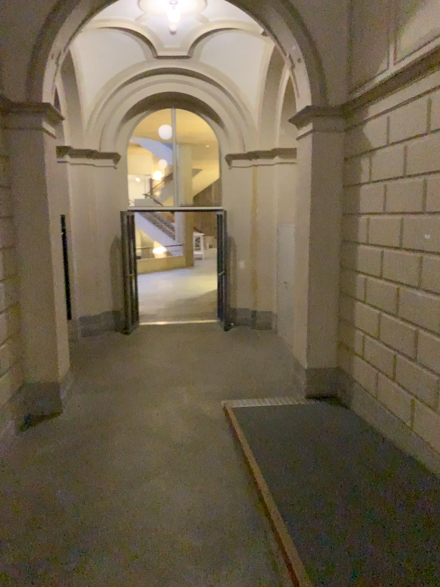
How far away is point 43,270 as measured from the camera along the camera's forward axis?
16.1 feet

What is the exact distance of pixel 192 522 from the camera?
3.28 m

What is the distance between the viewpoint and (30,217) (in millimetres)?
4805

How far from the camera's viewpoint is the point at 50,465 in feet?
13.2

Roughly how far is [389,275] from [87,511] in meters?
2.95

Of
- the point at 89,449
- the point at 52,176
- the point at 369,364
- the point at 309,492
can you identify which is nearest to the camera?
the point at 309,492

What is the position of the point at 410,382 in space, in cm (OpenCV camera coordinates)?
(148, 74, 378)

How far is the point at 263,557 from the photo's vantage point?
2.94 m

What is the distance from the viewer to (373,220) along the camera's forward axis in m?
4.42

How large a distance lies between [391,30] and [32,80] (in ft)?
10.6

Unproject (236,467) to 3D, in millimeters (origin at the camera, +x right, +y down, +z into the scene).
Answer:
(139, 1478, 4000)

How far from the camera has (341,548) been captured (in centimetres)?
264

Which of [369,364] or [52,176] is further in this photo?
[52,176]

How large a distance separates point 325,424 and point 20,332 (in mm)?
3080

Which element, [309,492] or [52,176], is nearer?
[309,492]

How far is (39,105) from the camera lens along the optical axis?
466cm

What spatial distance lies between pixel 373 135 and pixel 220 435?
121 inches

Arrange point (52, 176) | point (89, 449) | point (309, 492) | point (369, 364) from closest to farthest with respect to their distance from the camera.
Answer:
point (309, 492) < point (89, 449) < point (369, 364) < point (52, 176)

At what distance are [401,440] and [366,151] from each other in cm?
257

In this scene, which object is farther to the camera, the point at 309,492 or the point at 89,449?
the point at 89,449

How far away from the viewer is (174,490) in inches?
144

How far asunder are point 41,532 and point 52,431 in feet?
4.90

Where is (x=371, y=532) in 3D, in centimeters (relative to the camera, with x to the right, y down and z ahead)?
(87, 139, 278)
